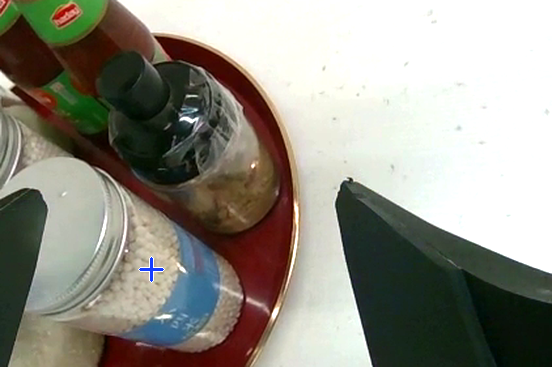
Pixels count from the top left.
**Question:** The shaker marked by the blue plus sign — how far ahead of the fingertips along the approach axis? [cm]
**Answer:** 0.7 centimeters

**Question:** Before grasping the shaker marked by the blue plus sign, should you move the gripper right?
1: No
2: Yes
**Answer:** 1

